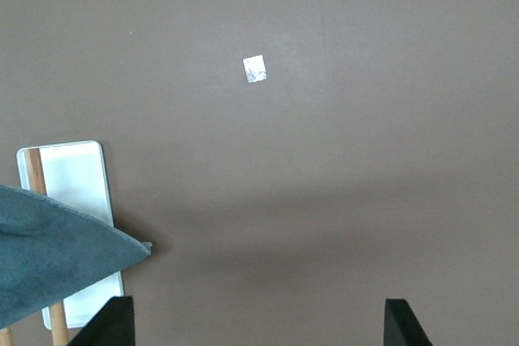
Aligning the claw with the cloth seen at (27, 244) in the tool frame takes 9.9 inches left and 2.3 inches down.
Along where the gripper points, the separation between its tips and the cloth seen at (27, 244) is 9.9 inches.
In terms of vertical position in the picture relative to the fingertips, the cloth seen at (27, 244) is further up.
